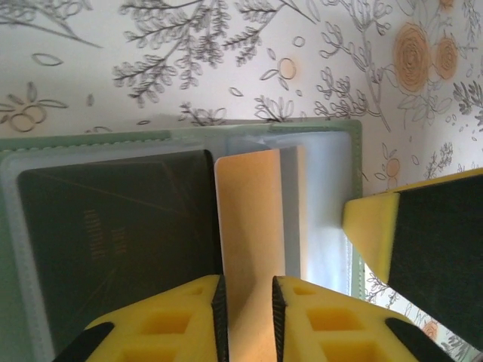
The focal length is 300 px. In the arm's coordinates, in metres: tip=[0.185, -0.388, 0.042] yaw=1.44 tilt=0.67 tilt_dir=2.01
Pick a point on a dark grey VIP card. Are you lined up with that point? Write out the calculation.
Dark grey VIP card: at (123, 230)
Spot straight below the gripper: (238, 281)
Offset right in the picture ≈ -0.034 m
Offset up in the picture ≈ 0.022 m
Picture right, in the arm's axes = (cos(yaw), sin(yaw)) = (cos(1.44), sin(1.44)) = (0.130, 0.991)
Picture up, in the arm's axes = (-sin(yaw), cos(yaw)) = (-0.991, 0.130)
Move = offset right × picture right + offset up × picture up = -0.034 × (0.130, 0.991) + 0.022 × (-0.991, 0.130) = (-0.026, -0.031) m
Goal = tip + move = (0.185, -0.388) + (-0.026, -0.031) = (0.159, -0.419) m
Length of the move = √((-0.026)² + (-0.031)²) = 0.040 m
Lined up (within 0.02 m)? 0.040 ≥ 0.02, so no
